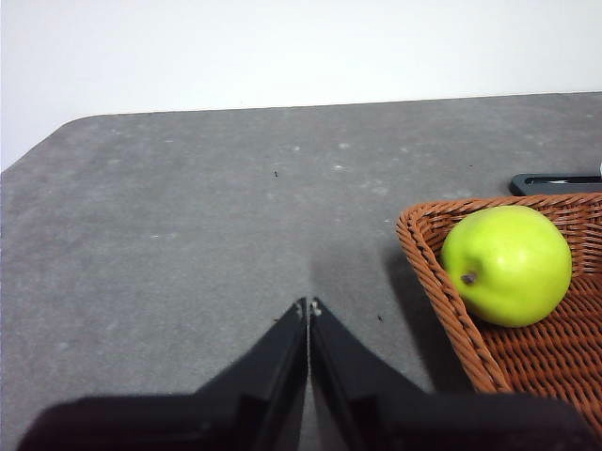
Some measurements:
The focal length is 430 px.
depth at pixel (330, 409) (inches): 3.6
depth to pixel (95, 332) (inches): 11.6
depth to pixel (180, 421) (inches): 2.1
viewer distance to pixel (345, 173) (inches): 19.8
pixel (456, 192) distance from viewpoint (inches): 18.0
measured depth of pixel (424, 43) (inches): 27.4
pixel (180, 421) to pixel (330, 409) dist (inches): 1.8
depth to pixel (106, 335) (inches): 11.5
